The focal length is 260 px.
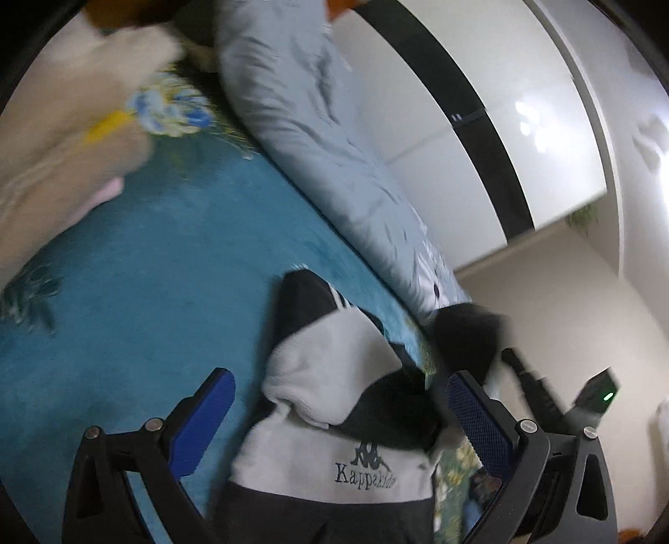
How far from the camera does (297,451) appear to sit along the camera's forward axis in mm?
214

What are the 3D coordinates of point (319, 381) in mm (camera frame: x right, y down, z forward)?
(-19, 87, 243)

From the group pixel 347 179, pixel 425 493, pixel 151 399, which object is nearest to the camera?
pixel 151 399

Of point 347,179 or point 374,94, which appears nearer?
point 347,179

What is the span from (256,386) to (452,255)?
199.8cm

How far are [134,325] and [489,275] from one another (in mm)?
3784

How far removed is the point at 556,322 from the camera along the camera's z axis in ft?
6.474

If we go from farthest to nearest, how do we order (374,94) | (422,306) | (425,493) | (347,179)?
(374,94)
(422,306)
(347,179)
(425,493)

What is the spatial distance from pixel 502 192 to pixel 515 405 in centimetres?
185.8

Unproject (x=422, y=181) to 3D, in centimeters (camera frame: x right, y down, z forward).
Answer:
(58.0, -77.4, 158.5)

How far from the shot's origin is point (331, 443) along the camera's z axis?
252 millimetres

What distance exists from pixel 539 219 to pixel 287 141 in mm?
2086

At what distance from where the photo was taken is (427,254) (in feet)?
2.827

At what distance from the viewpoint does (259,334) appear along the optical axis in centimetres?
26.0

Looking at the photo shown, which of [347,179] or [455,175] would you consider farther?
[455,175]

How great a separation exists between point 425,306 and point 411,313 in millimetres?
50

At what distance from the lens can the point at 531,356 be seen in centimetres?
199.4

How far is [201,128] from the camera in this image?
0.977 feet

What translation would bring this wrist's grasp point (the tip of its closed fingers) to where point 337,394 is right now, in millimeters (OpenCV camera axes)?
(-1, 72, 129)

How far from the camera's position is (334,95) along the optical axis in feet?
2.078

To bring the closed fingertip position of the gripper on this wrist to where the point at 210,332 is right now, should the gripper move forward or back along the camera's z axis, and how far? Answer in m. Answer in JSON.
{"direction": "forward", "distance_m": 0.083}

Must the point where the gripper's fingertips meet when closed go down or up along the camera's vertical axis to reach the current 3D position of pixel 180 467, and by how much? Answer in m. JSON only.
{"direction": "down", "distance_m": 0.020}

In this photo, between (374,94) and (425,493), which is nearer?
(425,493)

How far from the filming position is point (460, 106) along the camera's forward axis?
1.180 metres

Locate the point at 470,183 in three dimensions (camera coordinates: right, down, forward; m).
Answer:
(0.933, -0.779, 1.518)

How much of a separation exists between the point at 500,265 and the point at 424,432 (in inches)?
138.37

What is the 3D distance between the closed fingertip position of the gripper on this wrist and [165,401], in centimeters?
14.2
